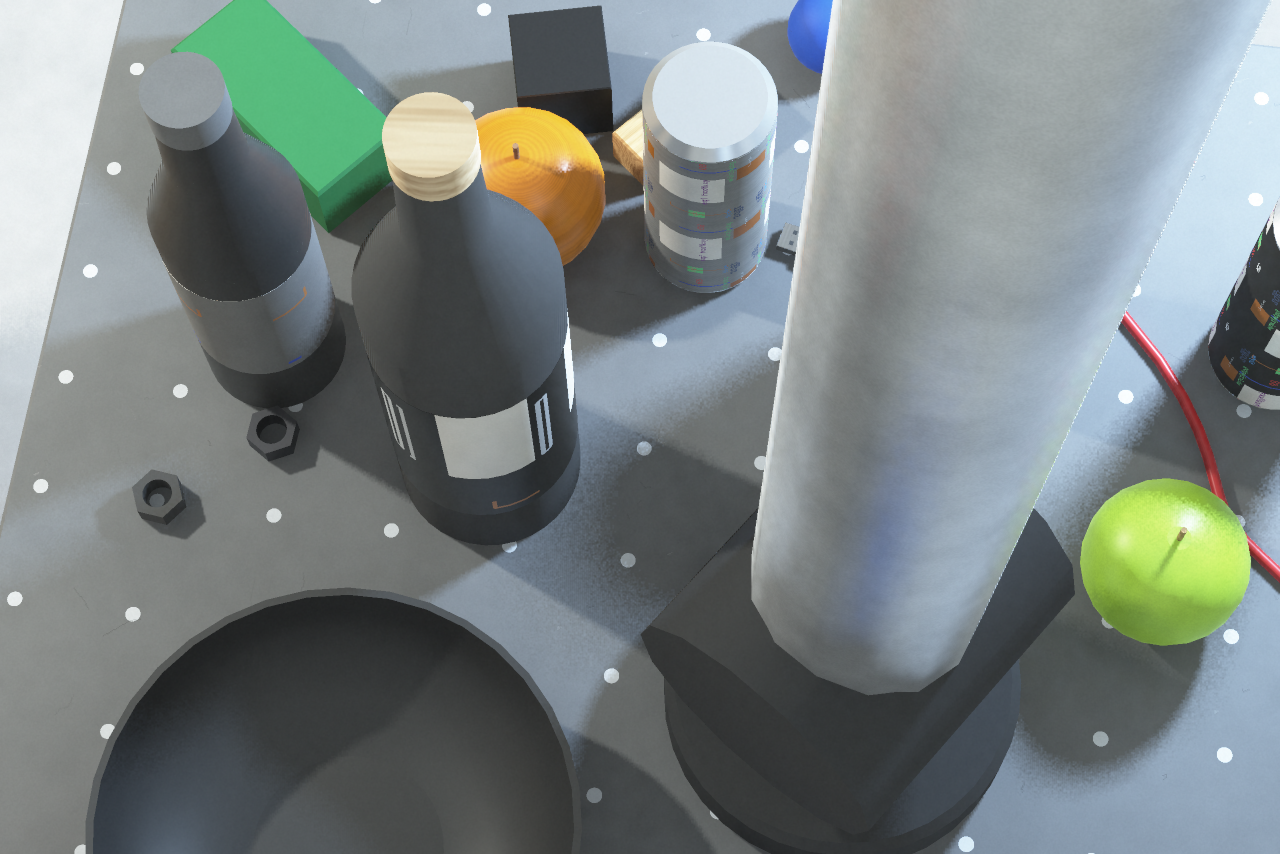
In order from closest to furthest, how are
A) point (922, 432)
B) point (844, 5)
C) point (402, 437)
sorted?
point (844, 5)
point (922, 432)
point (402, 437)

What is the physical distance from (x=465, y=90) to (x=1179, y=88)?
0.709 m

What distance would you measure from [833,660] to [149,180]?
44.2 cm

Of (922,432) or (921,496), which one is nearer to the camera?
(922,432)

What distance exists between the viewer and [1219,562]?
1005 mm

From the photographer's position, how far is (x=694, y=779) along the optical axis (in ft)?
3.322

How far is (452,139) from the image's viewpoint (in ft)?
2.633

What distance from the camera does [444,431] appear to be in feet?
3.104

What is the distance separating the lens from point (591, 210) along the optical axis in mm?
1075

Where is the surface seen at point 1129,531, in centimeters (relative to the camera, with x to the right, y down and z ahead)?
(19.3, 4.1, 101.0)

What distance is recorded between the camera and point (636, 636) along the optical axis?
3.468 feet

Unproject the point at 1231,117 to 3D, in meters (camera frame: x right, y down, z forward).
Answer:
(0.263, -0.138, 1.139)

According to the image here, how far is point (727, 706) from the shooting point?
3.014 feet

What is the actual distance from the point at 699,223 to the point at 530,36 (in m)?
0.132

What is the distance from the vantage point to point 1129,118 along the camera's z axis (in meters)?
0.473

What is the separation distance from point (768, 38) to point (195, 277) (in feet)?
1.036

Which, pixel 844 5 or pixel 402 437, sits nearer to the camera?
pixel 844 5
